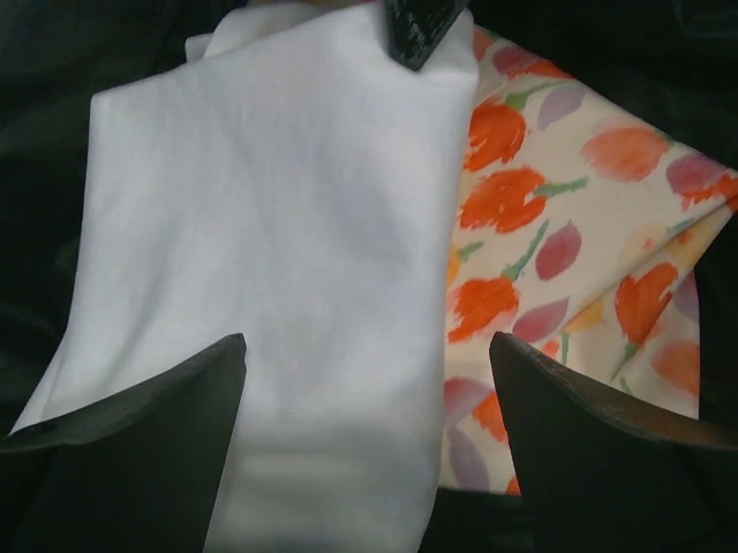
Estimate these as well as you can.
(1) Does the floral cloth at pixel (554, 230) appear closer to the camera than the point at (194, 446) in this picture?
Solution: No.
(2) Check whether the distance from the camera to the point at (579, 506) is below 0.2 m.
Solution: Yes.
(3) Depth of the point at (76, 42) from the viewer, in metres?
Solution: About 0.232 m from the camera.
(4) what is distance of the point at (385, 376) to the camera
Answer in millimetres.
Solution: Depth: 149 mm.
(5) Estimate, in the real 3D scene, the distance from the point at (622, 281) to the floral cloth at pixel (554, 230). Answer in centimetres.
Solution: approx 3.6 cm
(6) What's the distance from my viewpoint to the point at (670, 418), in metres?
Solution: Around 0.080 m.
